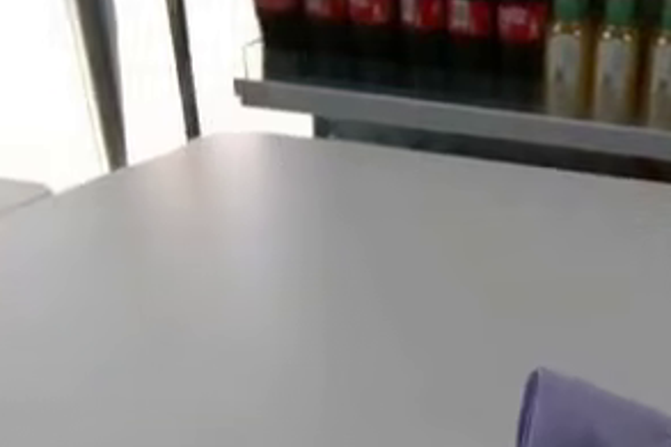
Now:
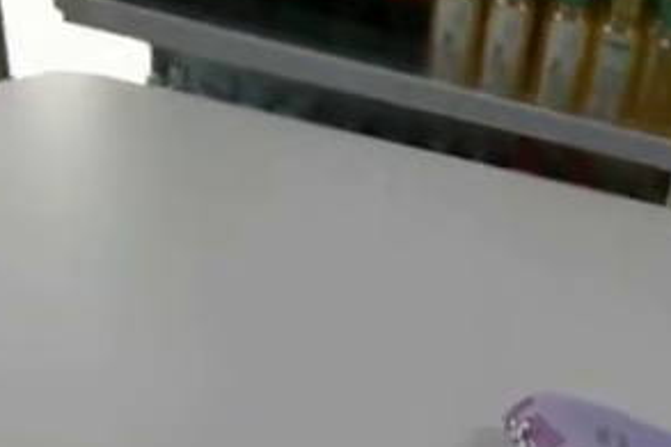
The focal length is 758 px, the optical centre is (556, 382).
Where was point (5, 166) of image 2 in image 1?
[187, 204]
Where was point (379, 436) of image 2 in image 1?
[456, 378]
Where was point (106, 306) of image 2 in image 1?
[253, 294]
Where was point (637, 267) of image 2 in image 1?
out of view
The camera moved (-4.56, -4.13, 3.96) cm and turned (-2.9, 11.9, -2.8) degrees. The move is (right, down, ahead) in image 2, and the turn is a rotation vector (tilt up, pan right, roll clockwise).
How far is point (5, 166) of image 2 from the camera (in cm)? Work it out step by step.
Same point in image 1: (187, 204)
Lens distortion: too large to triangulate
Depth by eye ≈ 36.8 cm
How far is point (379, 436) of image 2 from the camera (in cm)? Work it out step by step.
Same point in image 1: (456, 378)
Lens distortion: small
Corrected for the turn = (456, 378) rotated by (2.9, -11.9, 2.8) degrees = (290, 329)
Shift in y = 329 - 436 = -107 px
Pixels from centre = 329 - 382 = -53 px
Depth = (focal length · move down - pixels from centre · move ahead) / shift = (758 · (-4.13) - (-53) · 3.96) / (-107) = (-3130.54 - (-209.88)) / (-107) = -2920.66 / (-107) = 27.3 cm
